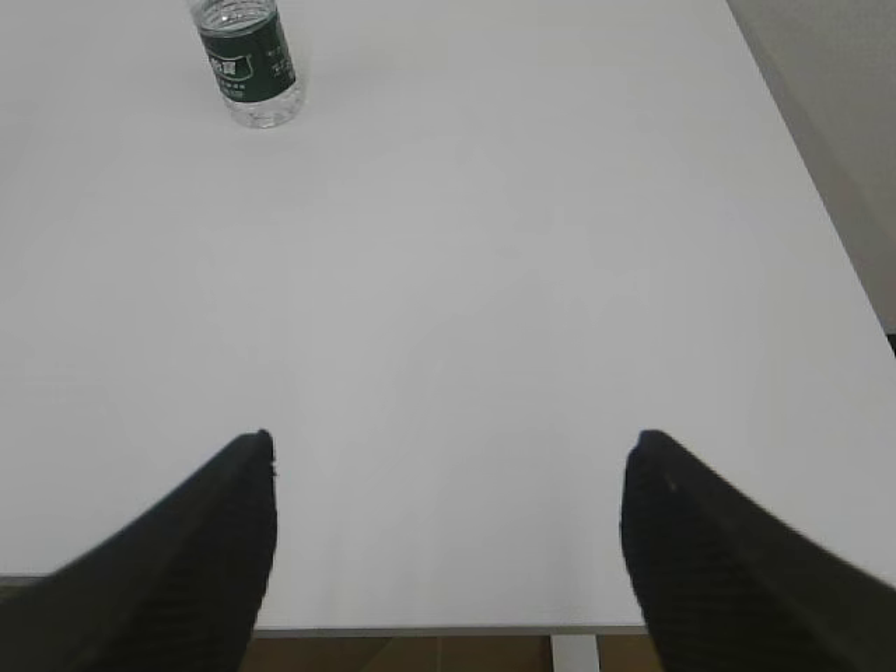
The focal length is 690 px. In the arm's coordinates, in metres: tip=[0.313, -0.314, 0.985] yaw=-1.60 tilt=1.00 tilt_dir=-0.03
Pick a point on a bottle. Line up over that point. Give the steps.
Bottle: at (251, 63)
Spot straight below the gripper: (431, 637)
Gap right in the image ≈ -0.129 m
Gap up in the image ≈ 0.375 m
Image right, in the arm's axes = (cos(yaw), sin(yaw)) = (cos(-1.60), sin(-1.60)) = (-0.029, -1.000)
Image up, in the arm's axes = (-sin(yaw), cos(yaw)) = (1.000, -0.029)
Move = gap right * image right + gap up * image up = -0.129 * (-0.029, -1.000) + 0.375 * (1.000, -0.029) = (0.379, 0.118) m
Target = tip + move = (0.313, -0.314) + (0.379, 0.118) = (0.692, -0.196) m
Distance to move = sqrt(0.379^2 + 0.118^2) = 0.397 m
Lined up before the move (within 0.02 m)? 0.397 >= 0.02, so no
